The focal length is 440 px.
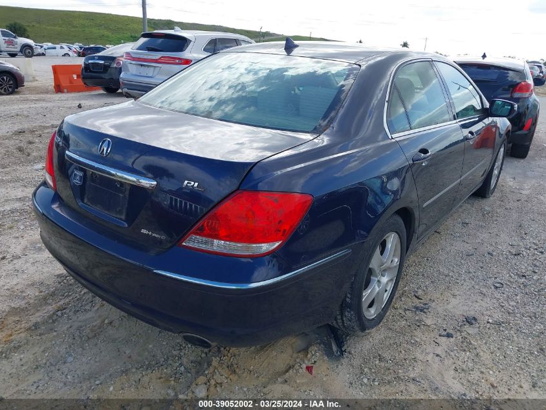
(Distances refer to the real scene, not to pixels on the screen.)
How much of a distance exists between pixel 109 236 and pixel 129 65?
8.45 meters

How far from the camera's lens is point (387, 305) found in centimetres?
285

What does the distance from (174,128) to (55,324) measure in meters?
1.45

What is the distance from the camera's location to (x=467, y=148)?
368 cm

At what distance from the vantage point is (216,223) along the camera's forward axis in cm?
180

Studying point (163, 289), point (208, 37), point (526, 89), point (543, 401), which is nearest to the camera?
point (163, 289)

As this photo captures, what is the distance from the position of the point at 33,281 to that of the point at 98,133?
152 cm

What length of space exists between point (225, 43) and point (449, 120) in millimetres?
8253

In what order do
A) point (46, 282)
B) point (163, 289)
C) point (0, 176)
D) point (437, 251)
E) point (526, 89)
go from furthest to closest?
point (526, 89), point (0, 176), point (437, 251), point (46, 282), point (163, 289)

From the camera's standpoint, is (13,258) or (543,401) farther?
(13,258)

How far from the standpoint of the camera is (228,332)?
190 centimetres

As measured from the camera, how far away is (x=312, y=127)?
228 centimetres

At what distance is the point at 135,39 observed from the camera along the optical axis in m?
78.6

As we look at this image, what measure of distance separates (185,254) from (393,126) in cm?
150

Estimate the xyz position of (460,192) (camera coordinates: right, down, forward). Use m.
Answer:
(1.65, -0.11, 3.86)

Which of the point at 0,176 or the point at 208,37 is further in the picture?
the point at 208,37

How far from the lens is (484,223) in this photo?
4627 millimetres

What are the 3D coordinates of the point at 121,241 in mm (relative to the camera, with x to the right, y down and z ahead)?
(-696, 170, 2029)

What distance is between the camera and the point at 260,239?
5.92 ft

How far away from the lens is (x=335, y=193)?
6.64ft

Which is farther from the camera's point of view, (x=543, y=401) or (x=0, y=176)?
(x=0, y=176)

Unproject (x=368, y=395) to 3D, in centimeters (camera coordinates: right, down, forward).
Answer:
(49, 98, 226)

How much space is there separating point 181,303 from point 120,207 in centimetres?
53
